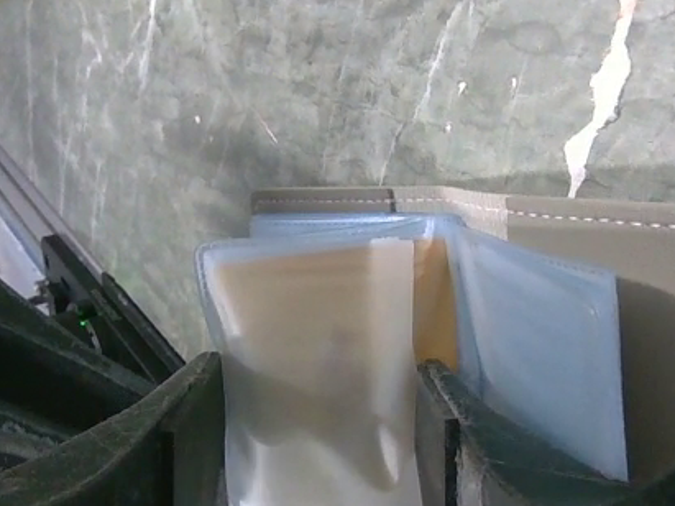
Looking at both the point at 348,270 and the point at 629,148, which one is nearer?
the point at 629,148

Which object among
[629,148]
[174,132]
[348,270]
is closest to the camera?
[629,148]

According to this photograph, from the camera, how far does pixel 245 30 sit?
0.200 m

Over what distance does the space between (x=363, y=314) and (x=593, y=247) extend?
1.99 inches

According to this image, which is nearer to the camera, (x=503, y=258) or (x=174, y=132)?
(x=503, y=258)

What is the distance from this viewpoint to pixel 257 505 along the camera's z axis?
147 millimetres

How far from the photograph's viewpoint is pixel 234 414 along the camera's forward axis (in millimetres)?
145

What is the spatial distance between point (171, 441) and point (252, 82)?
0.436ft

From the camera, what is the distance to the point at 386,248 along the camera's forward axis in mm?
143

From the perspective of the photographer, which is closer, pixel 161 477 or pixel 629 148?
pixel 161 477

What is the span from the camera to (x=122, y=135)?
11.79 inches

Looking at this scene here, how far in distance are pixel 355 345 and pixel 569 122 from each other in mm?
64

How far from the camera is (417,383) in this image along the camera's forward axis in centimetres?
13.6

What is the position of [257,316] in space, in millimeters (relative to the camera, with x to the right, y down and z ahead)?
(-18, 14, 141)

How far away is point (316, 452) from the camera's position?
0.480 ft

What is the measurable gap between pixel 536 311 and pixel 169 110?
0.179 meters

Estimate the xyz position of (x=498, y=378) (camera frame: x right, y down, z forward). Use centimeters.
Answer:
(3.3, 2.5, 12.9)

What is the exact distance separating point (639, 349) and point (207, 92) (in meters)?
0.165

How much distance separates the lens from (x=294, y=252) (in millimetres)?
141

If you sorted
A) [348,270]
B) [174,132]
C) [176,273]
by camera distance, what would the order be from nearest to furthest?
[348,270]
[174,132]
[176,273]

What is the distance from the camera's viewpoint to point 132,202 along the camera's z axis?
307 millimetres

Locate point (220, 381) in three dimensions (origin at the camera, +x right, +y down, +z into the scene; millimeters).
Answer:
(-25, 27, 136)

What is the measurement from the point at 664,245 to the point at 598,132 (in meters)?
0.023
